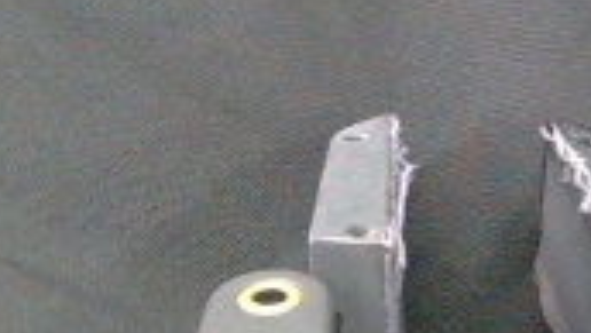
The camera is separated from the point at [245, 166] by 16.8 centimetres.
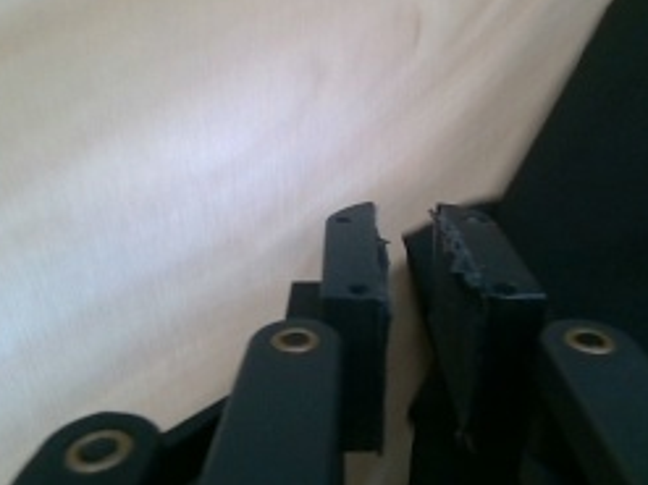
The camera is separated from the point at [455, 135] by 18.1 centimetres.
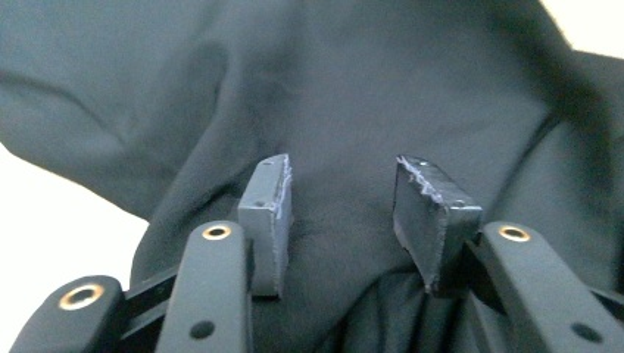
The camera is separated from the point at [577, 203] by 18.1 centimetres.
